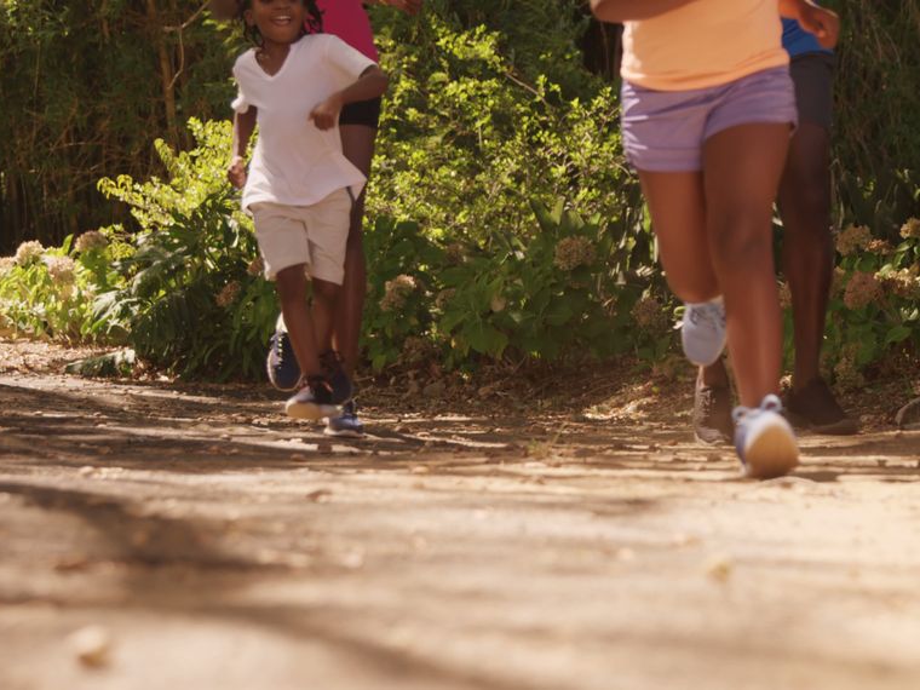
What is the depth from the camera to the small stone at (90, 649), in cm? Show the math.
Opposite edges: (67, 644), (113, 644)
Actual span across the view ≈ 5.1 cm
Apparent span = 113 - 67 = 46 px
Focal length ≈ 3300 px
Distance from the camera = focal length × actual span / apparent span = 3300 × 5.1 / 46 = 365.9 cm
